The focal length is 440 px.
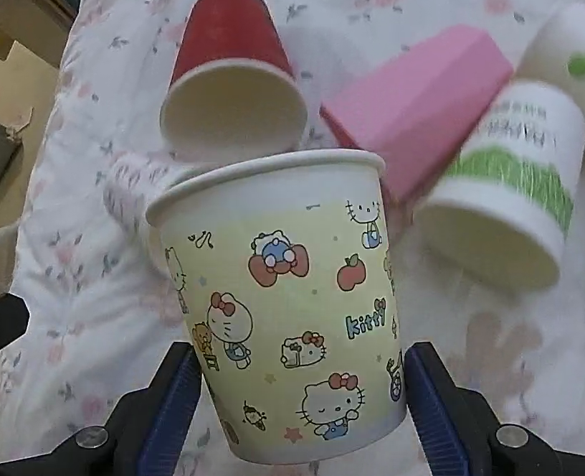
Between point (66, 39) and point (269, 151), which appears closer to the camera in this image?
point (269, 151)

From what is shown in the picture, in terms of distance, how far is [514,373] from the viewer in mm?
185

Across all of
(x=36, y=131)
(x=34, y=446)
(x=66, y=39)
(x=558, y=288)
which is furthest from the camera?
(x=36, y=131)

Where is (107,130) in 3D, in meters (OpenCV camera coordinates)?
(-0.166, -0.096, 0.362)

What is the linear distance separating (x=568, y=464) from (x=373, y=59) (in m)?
0.270

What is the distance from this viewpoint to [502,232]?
15.9cm

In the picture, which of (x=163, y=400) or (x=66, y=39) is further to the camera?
(x=66, y=39)

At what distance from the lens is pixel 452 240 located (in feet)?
0.650

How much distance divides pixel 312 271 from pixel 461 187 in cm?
9.8

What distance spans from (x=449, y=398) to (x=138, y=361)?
0.765ft

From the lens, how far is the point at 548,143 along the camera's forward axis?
0.529 feet

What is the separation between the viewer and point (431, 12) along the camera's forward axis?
10.82 inches

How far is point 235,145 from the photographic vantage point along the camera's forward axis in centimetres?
27.5

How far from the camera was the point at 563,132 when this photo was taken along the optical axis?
164mm

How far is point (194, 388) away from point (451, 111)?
0.169 meters

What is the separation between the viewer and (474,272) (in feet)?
0.687

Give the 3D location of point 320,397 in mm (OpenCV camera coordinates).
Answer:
(6, 36, 94)

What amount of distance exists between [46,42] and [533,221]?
1027 mm

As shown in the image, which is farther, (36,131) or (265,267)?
(36,131)

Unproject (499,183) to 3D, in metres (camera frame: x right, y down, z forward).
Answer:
(0.080, -0.021, 0.157)

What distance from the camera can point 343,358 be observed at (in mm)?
95

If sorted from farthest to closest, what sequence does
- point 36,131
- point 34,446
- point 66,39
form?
point 36,131 → point 66,39 → point 34,446
